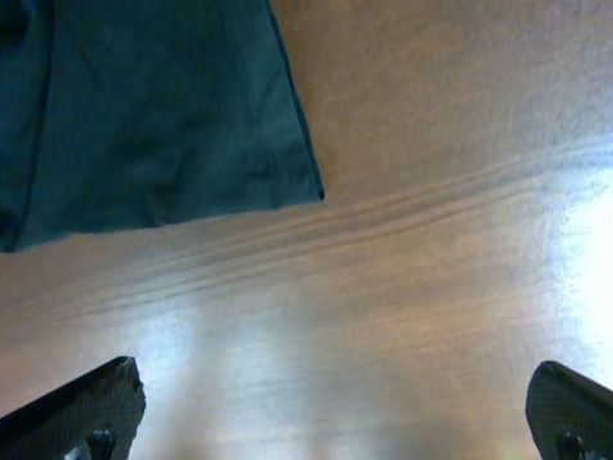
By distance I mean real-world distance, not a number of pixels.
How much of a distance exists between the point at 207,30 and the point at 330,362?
0.842 feet

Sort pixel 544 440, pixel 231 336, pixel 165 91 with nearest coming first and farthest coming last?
pixel 544 440, pixel 165 91, pixel 231 336

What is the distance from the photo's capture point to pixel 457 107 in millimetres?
227

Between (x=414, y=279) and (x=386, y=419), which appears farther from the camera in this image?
(x=386, y=419)

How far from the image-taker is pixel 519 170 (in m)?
0.23

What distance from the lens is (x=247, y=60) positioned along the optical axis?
0.24 m

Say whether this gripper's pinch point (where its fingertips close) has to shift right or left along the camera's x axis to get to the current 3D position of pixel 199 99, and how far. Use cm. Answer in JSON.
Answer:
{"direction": "left", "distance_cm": 7.2}

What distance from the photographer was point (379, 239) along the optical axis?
0.910ft

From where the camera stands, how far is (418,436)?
35.9cm

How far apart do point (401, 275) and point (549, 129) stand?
0.424 feet

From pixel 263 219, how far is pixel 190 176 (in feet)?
0.18

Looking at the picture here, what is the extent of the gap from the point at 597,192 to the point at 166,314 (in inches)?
12.91

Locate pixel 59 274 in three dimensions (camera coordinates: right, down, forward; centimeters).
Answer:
(-20.8, 3.7, 36.3)

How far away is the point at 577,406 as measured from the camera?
7.3cm

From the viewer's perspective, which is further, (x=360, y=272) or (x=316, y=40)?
(x=360, y=272)

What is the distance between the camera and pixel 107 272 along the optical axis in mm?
349

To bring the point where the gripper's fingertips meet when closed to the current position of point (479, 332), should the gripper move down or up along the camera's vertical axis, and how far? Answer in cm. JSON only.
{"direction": "down", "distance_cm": 4.1}

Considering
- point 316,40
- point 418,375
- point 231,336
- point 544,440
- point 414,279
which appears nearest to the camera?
point 544,440

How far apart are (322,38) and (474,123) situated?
9.8 centimetres

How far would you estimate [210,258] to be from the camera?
31.8cm

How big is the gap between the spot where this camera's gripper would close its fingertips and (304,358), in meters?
0.26

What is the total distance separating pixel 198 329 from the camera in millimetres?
356

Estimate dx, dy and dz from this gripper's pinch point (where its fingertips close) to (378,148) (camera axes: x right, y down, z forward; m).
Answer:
(0.038, -0.084, 0.154)

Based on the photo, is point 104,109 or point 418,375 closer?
point 104,109

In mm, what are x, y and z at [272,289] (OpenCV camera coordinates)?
(-25, 45, 318)

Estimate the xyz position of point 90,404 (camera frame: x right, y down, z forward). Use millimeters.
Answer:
(-39, 32, 78)

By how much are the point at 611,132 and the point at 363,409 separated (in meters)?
0.28
